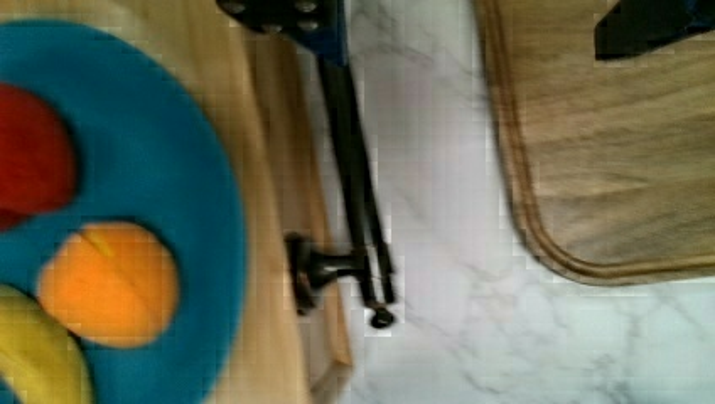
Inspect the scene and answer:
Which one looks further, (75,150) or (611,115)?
(611,115)

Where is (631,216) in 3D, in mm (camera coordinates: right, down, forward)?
(181, 14, 356)

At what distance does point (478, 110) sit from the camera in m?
0.390

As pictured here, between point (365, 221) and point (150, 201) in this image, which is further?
point (365, 221)

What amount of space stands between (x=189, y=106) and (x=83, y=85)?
0.221 feet

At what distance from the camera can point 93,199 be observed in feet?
0.936

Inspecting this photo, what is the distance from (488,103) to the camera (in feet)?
1.270

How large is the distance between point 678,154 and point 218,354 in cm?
31.8

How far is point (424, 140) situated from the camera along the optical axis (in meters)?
0.397

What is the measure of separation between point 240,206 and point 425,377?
8.47 inches

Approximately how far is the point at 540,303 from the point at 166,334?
253 millimetres

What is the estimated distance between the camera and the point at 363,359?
15.67 inches

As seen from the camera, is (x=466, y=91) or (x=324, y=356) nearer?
(x=324, y=356)

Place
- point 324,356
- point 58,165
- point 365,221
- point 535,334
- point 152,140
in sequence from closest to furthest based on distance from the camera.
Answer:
1. point 58,165
2. point 152,140
3. point 365,221
4. point 324,356
5. point 535,334

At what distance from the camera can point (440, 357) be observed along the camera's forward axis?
38.8 centimetres

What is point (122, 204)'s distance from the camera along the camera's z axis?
0.927 feet

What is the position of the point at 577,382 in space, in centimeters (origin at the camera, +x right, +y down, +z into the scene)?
(15.1, 13.3, 37.2)

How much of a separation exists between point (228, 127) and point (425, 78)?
0.176 meters

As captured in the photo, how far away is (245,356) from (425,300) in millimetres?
160

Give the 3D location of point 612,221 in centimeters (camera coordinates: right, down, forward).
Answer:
(16.9, 1.7, 35.7)

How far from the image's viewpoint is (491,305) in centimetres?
38.3

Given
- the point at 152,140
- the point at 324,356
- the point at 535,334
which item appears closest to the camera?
the point at 152,140

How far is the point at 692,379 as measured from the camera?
14.21 inches
